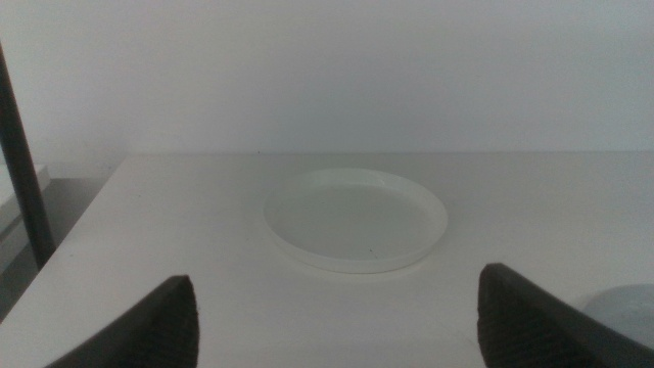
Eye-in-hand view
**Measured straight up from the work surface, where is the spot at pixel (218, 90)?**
The spot at pixel (218, 90) is 3.5 in above the work surface.

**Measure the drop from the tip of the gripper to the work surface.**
The tool tip's height over the work surface is 6.7 in.

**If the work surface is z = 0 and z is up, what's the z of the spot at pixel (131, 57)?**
The spot at pixel (131, 57) is 5.2 in above the work surface.

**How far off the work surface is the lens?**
The lens's height over the work surface is 9.7 in.

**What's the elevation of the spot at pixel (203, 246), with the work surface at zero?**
Relative to the work surface, the height of the spot at pixel (203, 246) is 0.0 in.

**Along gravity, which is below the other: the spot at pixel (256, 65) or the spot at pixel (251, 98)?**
Of the spot at pixel (256, 65) and the spot at pixel (251, 98), the spot at pixel (251, 98) is lower.

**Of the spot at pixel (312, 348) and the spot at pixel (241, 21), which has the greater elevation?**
The one that's higher is the spot at pixel (241, 21).

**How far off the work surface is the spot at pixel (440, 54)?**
The spot at pixel (440, 54) is 5.4 in above the work surface.

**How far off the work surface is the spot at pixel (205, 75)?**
Measured up from the work surface, the spot at pixel (205, 75) is at 4.3 in.

